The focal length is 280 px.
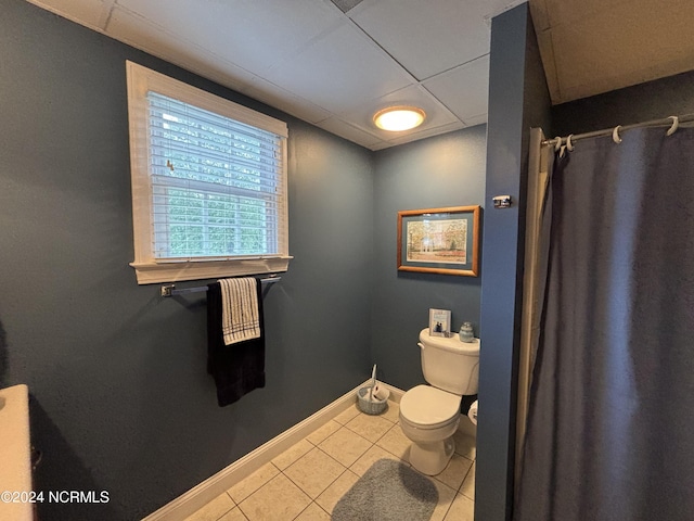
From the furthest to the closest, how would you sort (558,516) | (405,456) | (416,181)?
(416,181)
(405,456)
(558,516)

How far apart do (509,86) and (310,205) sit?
135 centimetres

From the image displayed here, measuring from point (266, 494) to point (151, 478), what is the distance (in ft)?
2.03

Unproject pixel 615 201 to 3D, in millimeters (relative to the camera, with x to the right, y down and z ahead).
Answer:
(976, -215, 1006)

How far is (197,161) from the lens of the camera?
1.45 m

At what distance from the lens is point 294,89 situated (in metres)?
1.57

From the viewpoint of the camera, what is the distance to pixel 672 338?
0.93m

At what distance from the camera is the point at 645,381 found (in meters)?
0.97

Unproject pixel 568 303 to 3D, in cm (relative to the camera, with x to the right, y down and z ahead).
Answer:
(87, 17, 109)

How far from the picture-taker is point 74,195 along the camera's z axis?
1.13m

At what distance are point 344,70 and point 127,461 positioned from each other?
2.14 meters

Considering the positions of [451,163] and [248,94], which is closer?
[248,94]

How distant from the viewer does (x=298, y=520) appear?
1442 millimetres

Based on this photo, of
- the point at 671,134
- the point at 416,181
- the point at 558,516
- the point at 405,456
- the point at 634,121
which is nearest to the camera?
the point at 671,134

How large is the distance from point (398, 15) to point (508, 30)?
1.39 feet

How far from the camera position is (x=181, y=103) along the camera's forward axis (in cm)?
139

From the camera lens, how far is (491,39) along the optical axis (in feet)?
3.58

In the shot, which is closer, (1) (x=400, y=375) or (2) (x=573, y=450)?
(2) (x=573, y=450)

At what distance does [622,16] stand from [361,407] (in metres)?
2.74

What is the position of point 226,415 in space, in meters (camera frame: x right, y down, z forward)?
(-0.71, 0.91, 1.63)

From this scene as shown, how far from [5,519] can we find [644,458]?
1.79 m

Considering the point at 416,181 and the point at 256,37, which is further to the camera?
the point at 416,181

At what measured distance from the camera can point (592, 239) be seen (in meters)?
1.05
